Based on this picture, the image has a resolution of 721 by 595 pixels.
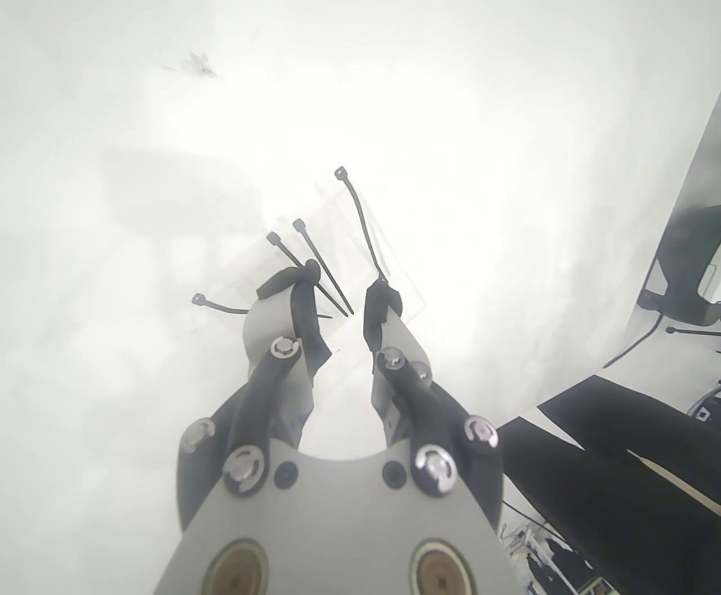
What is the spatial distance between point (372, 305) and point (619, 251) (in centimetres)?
37.4

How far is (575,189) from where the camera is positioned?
240mm

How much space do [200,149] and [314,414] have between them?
0.689ft

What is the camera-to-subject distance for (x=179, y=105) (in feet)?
0.399

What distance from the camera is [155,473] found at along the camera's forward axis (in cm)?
19.0

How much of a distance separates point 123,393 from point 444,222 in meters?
0.255

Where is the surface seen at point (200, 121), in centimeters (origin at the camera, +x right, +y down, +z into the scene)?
(-7.4, -8.8, 12.7)

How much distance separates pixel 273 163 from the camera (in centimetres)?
14.4

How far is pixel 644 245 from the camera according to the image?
32.1 centimetres

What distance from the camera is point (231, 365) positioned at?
0.179 m

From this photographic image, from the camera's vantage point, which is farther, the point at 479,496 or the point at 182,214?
the point at 182,214

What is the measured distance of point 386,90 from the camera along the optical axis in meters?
0.152

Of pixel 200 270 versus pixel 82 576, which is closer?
pixel 200 270

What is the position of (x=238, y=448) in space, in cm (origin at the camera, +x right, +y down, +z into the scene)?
(-2.7, 3.8, 6.3)

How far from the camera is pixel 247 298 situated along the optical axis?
16.6 cm

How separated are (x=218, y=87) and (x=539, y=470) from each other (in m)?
0.819

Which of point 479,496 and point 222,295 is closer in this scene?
point 479,496

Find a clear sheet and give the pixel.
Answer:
[403,282]
